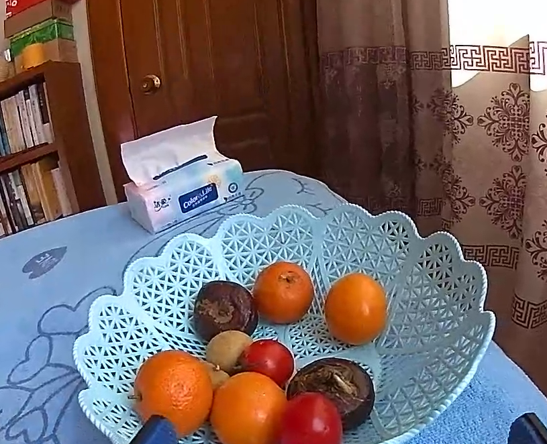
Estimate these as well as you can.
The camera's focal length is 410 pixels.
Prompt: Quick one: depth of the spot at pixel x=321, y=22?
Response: 110.0 cm.

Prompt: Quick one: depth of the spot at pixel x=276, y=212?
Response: 30.2 cm.

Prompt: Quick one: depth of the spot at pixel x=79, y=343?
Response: 18.8 cm.

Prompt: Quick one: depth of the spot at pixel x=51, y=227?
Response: 55.3 cm.

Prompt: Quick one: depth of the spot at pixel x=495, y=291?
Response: 75.5 cm.

